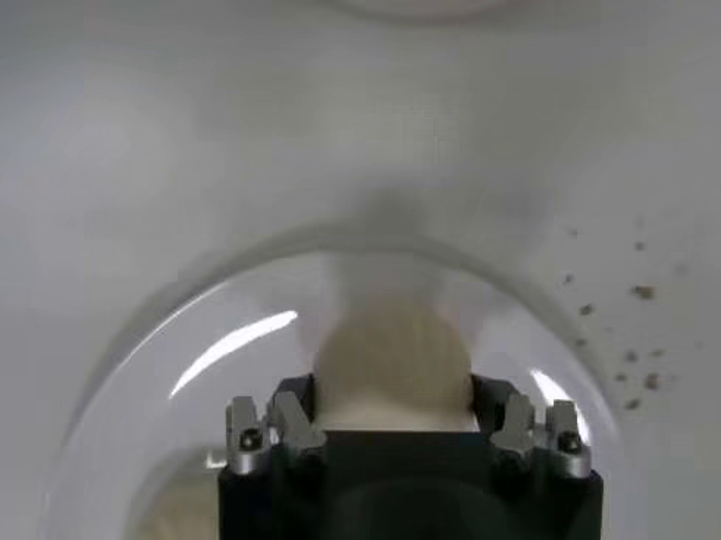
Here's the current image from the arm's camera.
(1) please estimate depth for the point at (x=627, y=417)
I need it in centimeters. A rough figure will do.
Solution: 30 cm.
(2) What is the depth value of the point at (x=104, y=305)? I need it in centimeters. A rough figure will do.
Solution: 28 cm.
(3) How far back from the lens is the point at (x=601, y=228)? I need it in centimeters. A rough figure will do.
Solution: 31 cm.
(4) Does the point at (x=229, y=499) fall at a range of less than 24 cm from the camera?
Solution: Yes.
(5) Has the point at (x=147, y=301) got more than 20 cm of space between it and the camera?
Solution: Yes.
